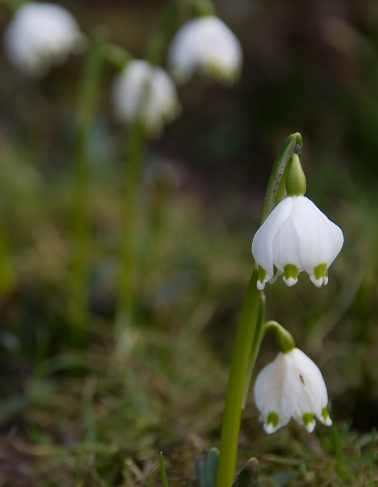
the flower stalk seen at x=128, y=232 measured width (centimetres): 0.5
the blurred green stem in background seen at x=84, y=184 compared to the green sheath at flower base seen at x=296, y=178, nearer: green sheath at flower base
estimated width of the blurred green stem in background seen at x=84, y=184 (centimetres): 0.5
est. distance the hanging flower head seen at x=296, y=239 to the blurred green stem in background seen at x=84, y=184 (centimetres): 14.5
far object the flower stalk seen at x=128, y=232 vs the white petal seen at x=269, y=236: flower stalk
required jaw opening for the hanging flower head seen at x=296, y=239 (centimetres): 1.8
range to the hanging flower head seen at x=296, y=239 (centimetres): 16.8
